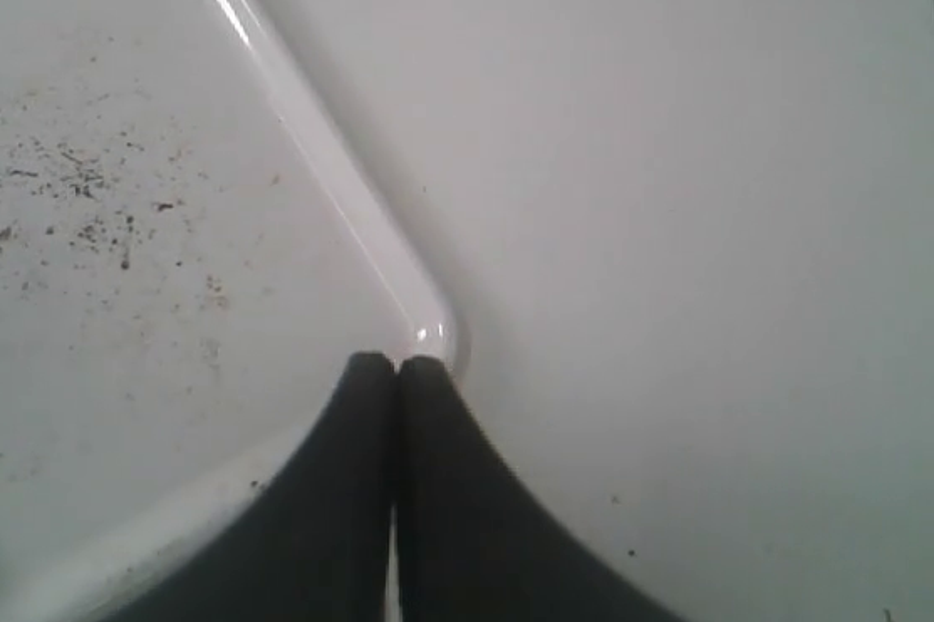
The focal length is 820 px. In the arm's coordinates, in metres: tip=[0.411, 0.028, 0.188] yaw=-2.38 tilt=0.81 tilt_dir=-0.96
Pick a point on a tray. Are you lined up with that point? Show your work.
Tray: at (280, 121)
Going straight down, the gripper lands at: (300, 522)
Gap right in the image ~ -0.018 m
Gap up in the image ~ 0.157 m
Image right, in the arm's axes = (cos(yaw), sin(yaw)) = (cos(-2.38), sin(-2.38)) = (-0.724, -0.690)
Image up, in the arm's axes = (-sin(yaw), cos(yaw)) = (0.690, -0.724)
Move = gap right * image right + gap up * image up = -0.018 * (-0.724, -0.690) + 0.157 * (0.690, -0.724) = (0.121, -0.101) m
Goal = tip + move = (0.411, 0.028) + (0.121, -0.101) = (0.532, -0.073) m
Length of the move = sqrt(0.121**2 + (-0.101)**2) = 0.158 m
Lined up (within 0.02 m)? 0.158 >= 0.02, so no
